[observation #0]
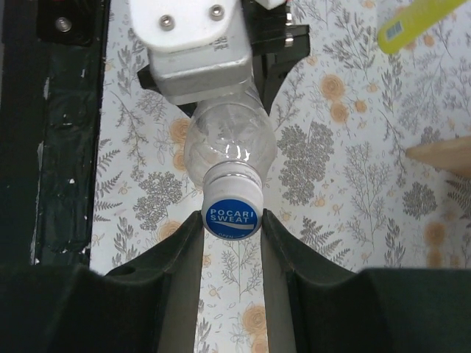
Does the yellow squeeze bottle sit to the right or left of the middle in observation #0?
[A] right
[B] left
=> A
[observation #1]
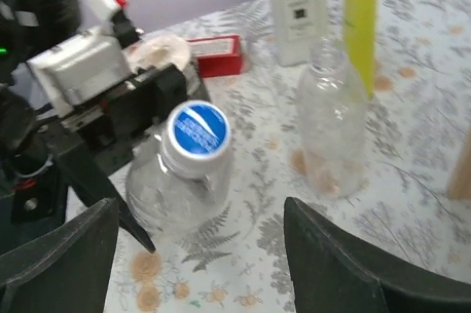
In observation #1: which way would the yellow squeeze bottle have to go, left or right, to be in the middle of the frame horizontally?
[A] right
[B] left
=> B
